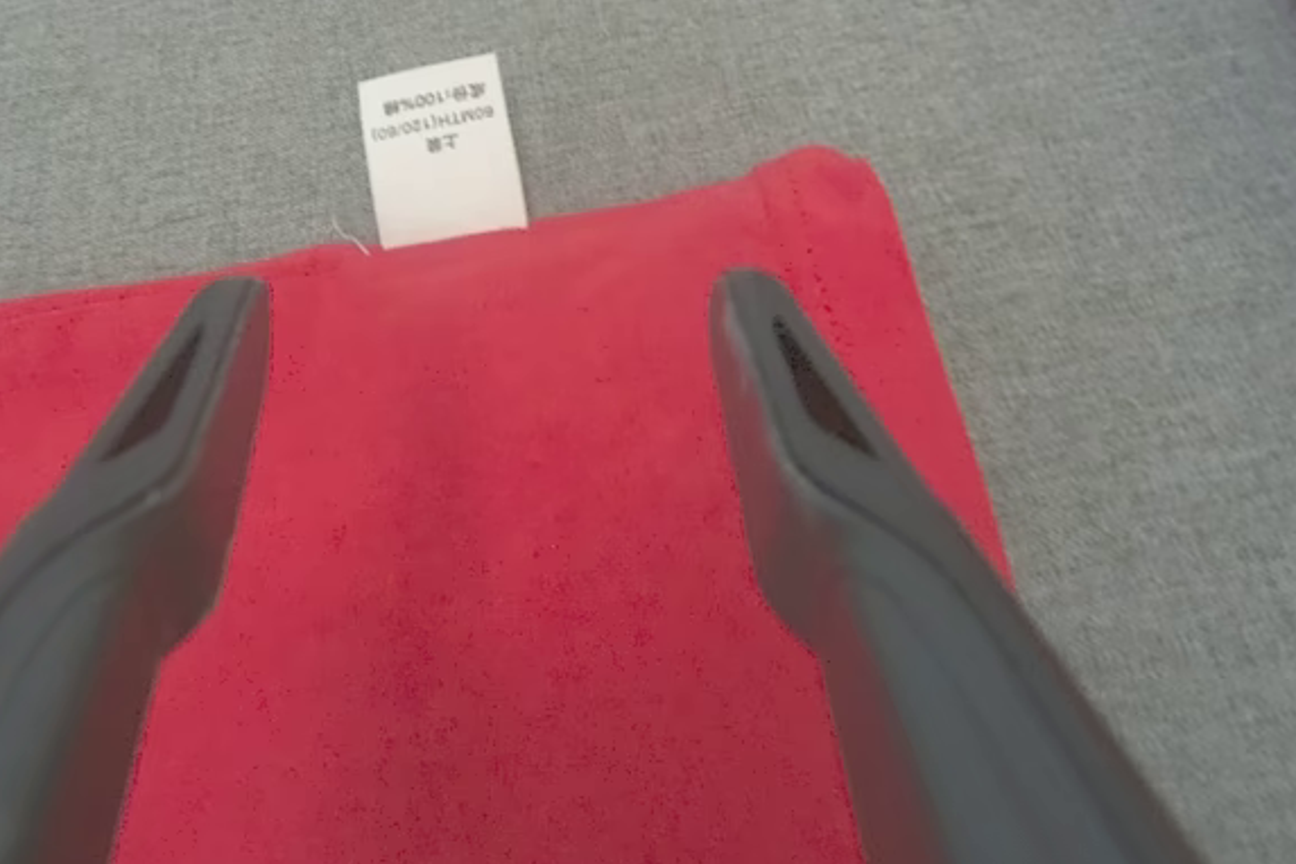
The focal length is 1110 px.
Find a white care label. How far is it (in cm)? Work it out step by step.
Position in the image: (437, 114)
Edge pixels: (368, 163), (511, 139)
Apparent size = √((511 - 368)² + (163 - 139)²) = 145 px
Actual size ≈ 2.7 cm
Distance from the camera = focal length × actual size / apparent size = 1110 × 2.7 / 145 = 20.7 cm
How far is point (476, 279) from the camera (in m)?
0.196
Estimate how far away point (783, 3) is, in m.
0.216
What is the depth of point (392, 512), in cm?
18.2
